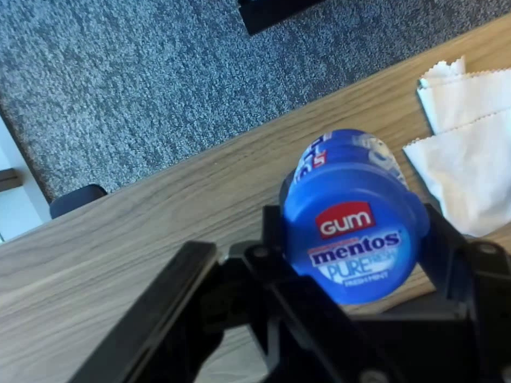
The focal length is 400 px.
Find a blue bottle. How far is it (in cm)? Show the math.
Position in the image: (353, 214)
Edge pixels: (288, 192), (419, 244)
Span in the image = √((419 - 288)² + (244 - 192)²) = 141 px
Physical span ≈ 5.1 cm
Distance = focal length × physical span / span in the image = 400 × 5.1 / 141 = 14.5 cm
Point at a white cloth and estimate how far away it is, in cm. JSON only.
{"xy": [491, 166], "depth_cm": 31.7}
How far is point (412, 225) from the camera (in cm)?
13.9
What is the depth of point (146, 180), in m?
0.37
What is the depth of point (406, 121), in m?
0.33
